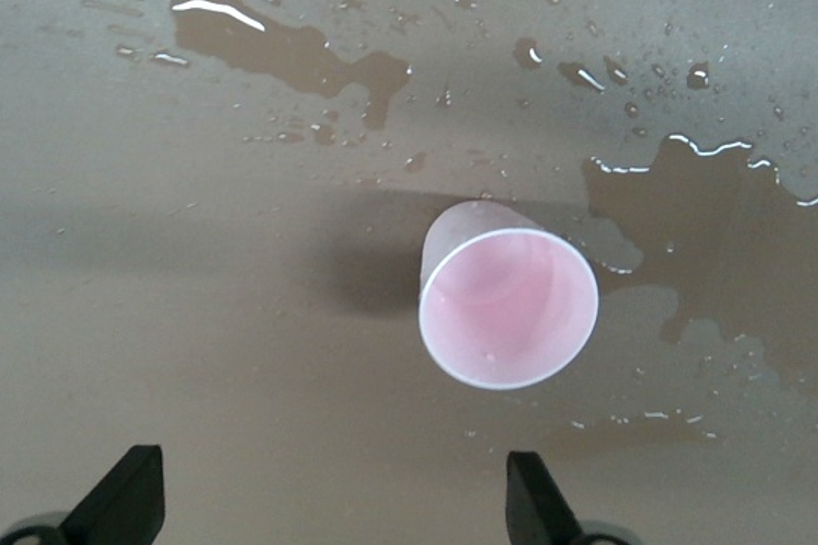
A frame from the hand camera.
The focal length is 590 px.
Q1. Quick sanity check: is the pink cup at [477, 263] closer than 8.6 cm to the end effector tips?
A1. no

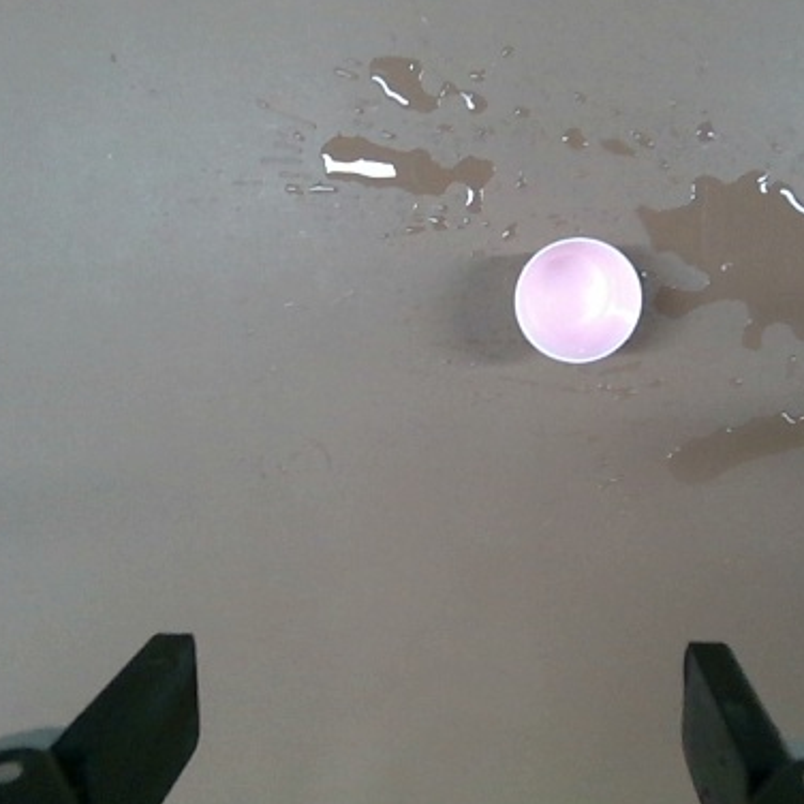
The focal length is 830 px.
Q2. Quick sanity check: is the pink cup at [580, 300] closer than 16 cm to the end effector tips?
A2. no

